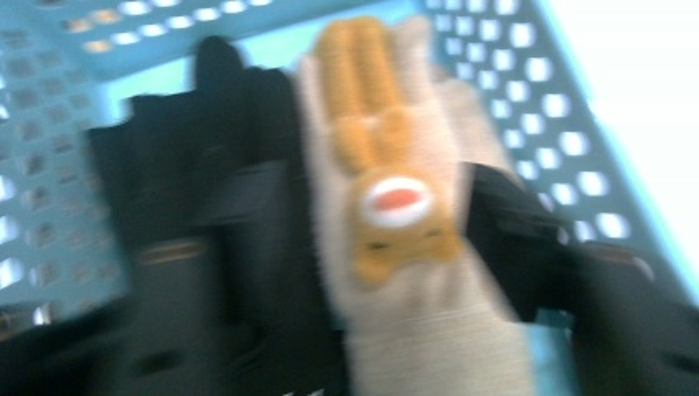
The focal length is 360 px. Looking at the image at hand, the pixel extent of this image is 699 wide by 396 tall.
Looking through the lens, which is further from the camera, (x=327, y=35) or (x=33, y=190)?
(x=327, y=35)

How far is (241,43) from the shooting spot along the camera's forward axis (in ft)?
0.681

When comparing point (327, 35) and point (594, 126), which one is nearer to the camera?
point (594, 126)

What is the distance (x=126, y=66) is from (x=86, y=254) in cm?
11.1

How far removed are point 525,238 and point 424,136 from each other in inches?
3.47

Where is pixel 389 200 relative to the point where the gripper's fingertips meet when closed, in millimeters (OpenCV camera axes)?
(11, 6, 34)

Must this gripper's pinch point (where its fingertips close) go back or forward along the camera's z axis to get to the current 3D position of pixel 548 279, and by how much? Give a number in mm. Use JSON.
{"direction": "back", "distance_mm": 34}

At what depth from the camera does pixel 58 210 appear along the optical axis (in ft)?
0.485

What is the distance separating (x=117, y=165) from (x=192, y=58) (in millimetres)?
67

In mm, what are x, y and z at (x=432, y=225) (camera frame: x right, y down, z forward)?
(31, 10, 134)

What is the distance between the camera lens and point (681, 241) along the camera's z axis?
0.186m

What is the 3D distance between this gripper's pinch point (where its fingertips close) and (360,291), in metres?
0.058

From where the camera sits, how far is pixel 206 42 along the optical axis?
18.3 cm

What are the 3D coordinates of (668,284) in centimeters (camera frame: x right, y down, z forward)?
(9.3, 2.5, 10.4)

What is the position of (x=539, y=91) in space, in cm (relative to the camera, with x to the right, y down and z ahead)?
(7.2, -4.0, 13.4)

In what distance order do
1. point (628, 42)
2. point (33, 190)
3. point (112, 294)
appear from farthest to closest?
point (628, 42) → point (112, 294) → point (33, 190)

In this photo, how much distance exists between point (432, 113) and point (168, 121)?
0.118 m

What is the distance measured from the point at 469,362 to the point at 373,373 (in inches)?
1.47

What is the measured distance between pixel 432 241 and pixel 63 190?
158 mm

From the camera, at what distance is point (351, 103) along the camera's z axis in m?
0.163

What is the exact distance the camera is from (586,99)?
0.379 ft

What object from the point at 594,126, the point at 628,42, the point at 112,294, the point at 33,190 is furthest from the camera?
the point at 628,42

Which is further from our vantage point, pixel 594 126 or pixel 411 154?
pixel 411 154

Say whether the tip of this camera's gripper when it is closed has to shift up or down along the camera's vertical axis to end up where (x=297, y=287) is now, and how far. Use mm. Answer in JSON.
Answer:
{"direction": "down", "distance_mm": 43}

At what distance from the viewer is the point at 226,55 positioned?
17.9 cm

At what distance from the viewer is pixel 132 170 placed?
0.156 meters

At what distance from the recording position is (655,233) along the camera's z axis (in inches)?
4.17
